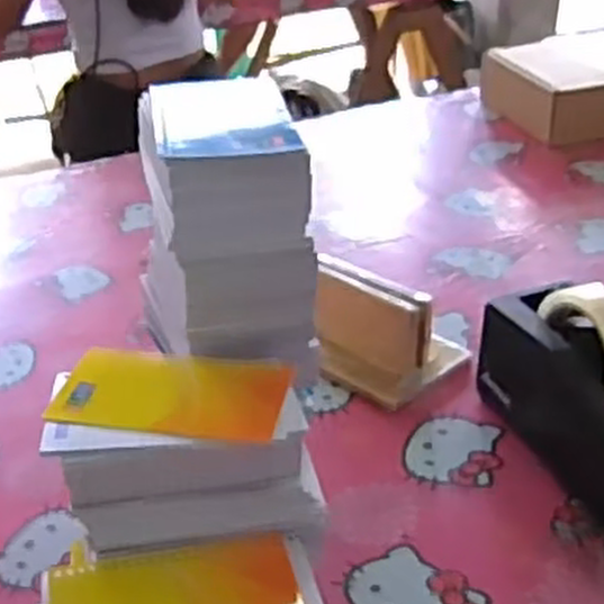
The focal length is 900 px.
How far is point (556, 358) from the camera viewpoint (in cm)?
68.2

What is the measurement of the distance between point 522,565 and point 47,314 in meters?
0.53

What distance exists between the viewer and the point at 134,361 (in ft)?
1.75

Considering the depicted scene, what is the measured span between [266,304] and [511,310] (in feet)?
0.82

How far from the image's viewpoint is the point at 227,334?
1.804ft

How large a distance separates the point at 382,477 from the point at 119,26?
1.38 m

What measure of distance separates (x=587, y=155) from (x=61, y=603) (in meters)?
0.96

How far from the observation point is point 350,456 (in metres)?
0.71

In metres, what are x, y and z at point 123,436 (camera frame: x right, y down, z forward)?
(-0.097, 0.073, 0.474)

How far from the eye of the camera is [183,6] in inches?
73.48

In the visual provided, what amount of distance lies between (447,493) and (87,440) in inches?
12.44

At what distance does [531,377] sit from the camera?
70.7cm

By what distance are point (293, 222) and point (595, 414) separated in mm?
272

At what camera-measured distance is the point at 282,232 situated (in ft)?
1.74

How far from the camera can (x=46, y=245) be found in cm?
106.1

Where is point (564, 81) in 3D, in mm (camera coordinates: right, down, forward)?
(322, -272, 1228)

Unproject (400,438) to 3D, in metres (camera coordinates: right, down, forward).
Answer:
(0.077, 0.111, 0.732)

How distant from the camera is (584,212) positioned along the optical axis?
1080mm
